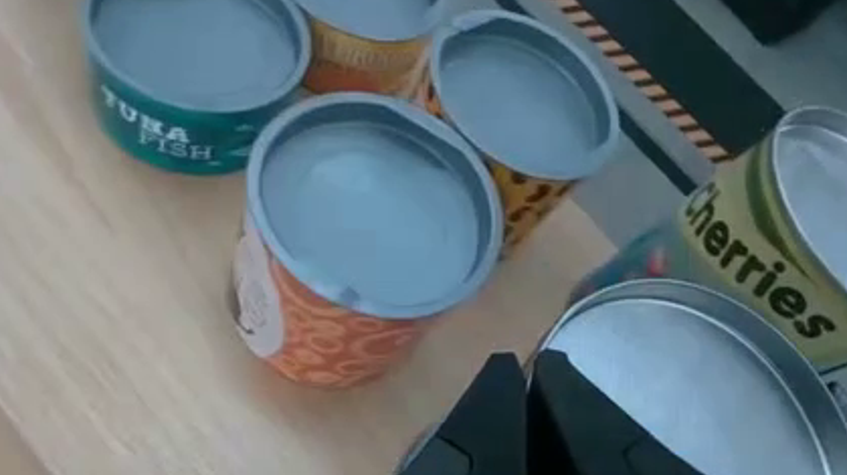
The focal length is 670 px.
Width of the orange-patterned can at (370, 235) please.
about 6.1 cm
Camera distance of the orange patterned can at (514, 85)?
about 20.1 cm
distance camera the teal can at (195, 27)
about 20.0 cm
